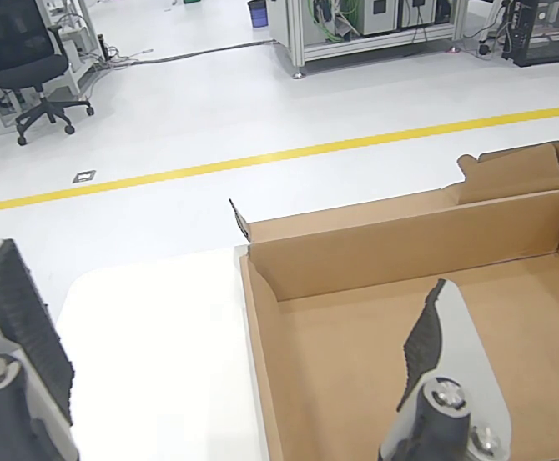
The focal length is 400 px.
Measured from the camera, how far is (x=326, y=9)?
2973mm

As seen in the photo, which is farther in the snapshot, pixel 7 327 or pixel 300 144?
pixel 300 144

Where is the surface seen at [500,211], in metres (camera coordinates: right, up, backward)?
(0.210, 0.018, -0.409)

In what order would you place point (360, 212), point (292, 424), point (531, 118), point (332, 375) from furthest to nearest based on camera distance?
point (531, 118) > point (360, 212) > point (332, 375) > point (292, 424)

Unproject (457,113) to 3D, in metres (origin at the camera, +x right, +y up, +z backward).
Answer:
(0.954, 0.627, -2.321)

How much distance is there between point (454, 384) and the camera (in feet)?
0.277

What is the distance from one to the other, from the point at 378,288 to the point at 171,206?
158.9 cm

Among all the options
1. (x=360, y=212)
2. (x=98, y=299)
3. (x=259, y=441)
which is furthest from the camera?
(x=360, y=212)

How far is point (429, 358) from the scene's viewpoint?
0.102 meters

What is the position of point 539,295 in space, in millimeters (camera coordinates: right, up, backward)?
(237, -60, -389)

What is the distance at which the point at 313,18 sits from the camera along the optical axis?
2.968 metres

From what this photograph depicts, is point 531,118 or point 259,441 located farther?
point 531,118

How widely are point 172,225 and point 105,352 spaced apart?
1.408 meters

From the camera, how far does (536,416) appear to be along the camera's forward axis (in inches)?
11.58

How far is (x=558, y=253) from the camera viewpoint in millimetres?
429

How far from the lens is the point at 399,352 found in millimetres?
347

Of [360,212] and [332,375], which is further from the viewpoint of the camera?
[360,212]

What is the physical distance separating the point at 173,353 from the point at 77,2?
4723 millimetres

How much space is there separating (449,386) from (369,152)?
81.53 inches

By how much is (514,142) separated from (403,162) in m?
0.545

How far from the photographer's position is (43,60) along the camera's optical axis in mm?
2681

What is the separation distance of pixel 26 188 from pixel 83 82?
5.735 ft

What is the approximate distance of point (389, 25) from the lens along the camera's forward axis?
3019 mm
